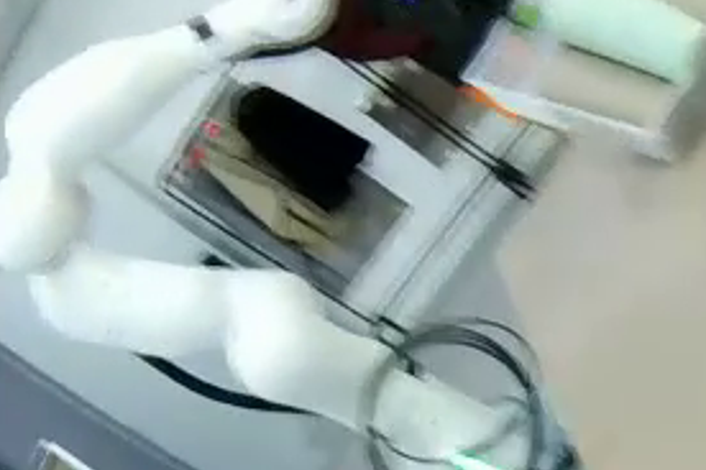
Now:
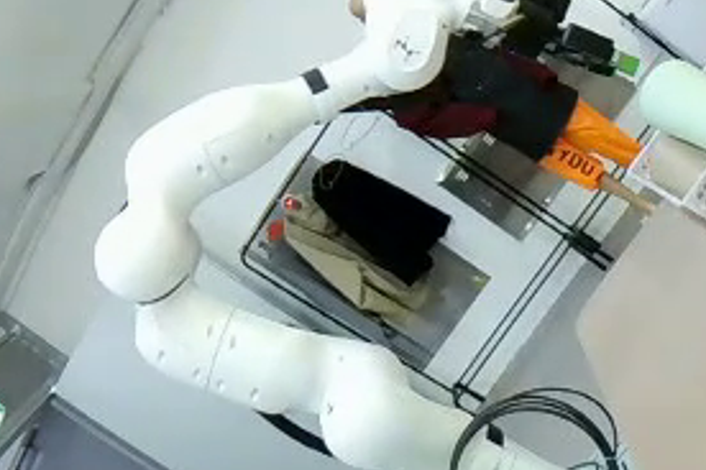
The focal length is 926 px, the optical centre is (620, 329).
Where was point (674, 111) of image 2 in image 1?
[604, 39]
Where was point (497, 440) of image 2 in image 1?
[416, 374]
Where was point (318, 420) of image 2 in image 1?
[225, 357]
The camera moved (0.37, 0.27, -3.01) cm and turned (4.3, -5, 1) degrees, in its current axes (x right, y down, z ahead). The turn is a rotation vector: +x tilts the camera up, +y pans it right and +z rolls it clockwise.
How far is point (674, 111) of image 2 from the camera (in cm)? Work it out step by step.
Match in image 1: (604, 39)
Lens distortion: too large to triangulate
Estimated depth: about 102.2 cm
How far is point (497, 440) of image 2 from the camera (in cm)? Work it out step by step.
Match in image 1: (416, 374)
Lens distortion: small
Without the rotation = (416, 374) rotated by (-4.3, 5, -1) degrees = (500, 446)
Shift in y = 446 - 440 = 6 px, too small to triangulate
Estimated depth: about 112.4 cm
